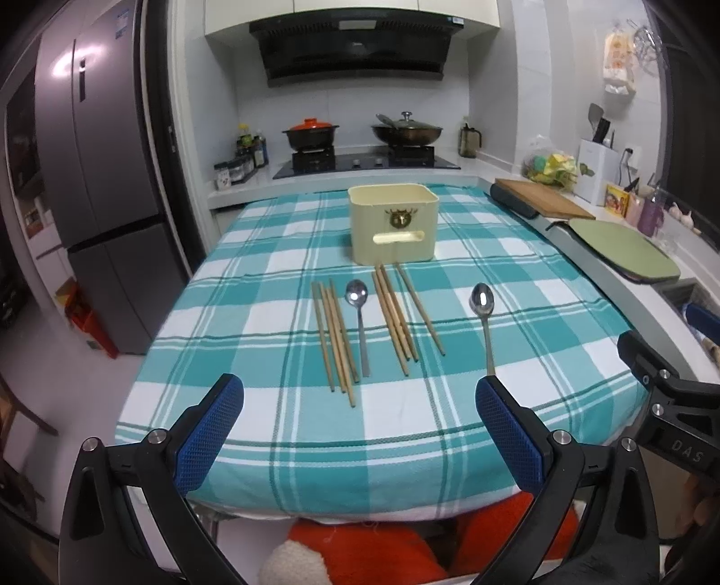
Q1. Compute the norm of the vector from the cream utensil holder located at 393,223 to the checked desk located at 270,288.
A1. 25 cm

Q2. Distance of the cream utensil holder located at 393,223 from the lens?
A2. 47 cm

Q3. Estimate the real-world distance between the surface at 299,101 and the surface at 453,297.
A3. 131 cm

Q4. So how far away from us is the checked desk located at 270,288 in this picture?
A4. 48 cm

Q5. The surface at 463,165 — depth?
A5. 105 cm

Q6. Which is more close to camera, the surface at 299,101 or the surface at 453,297?
A6. The surface at 453,297

